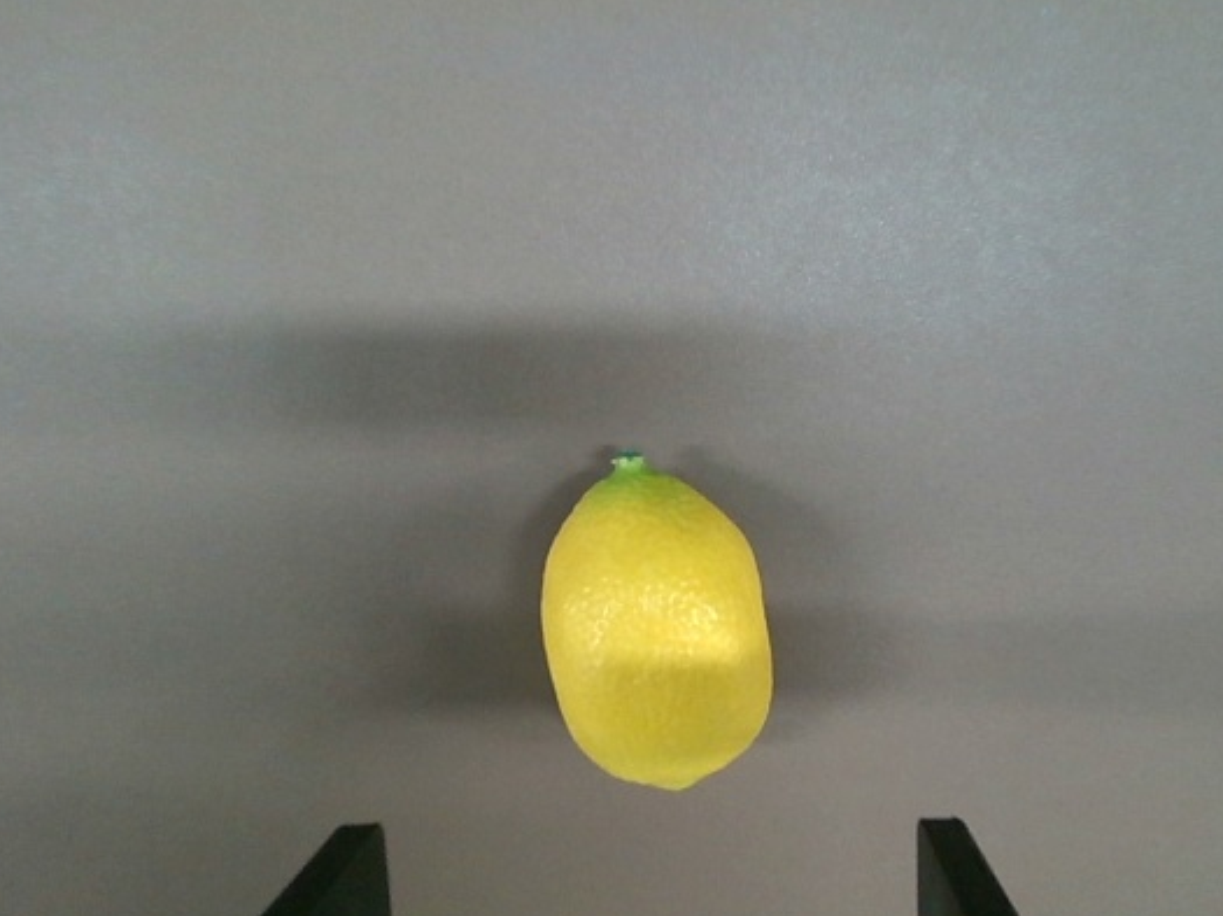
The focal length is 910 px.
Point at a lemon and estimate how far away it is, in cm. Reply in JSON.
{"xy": [653, 604], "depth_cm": 22.0}
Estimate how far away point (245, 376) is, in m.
0.26
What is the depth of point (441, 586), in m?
0.28
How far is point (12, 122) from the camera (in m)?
0.25
